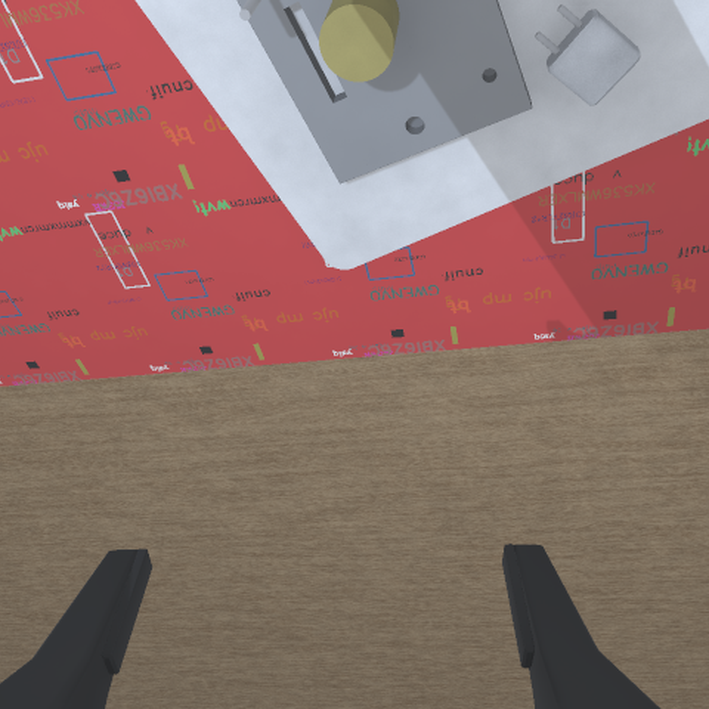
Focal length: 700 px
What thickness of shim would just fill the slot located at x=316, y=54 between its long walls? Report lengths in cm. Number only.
1.1
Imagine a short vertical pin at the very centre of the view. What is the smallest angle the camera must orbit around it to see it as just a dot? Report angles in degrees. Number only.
44
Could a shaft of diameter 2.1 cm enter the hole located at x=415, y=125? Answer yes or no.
no
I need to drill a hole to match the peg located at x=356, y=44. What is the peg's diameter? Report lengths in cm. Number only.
4.2
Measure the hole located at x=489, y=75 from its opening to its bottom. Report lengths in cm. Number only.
1.1
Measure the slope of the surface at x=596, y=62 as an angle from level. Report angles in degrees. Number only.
0
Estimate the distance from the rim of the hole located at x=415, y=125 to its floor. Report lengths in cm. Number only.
1.1
